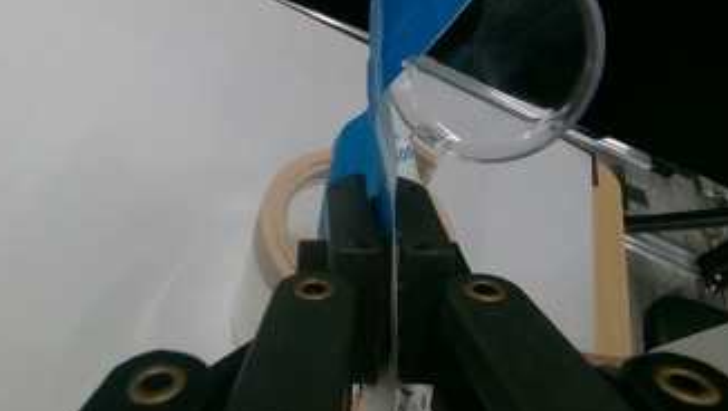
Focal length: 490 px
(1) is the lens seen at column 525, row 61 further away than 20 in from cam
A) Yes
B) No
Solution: B
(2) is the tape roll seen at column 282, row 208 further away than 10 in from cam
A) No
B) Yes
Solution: A
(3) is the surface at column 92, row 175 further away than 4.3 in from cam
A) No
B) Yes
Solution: B
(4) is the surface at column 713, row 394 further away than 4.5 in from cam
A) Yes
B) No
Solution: B
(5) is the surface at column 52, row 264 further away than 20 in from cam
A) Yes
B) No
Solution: B
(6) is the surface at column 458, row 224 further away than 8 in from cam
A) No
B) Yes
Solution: B
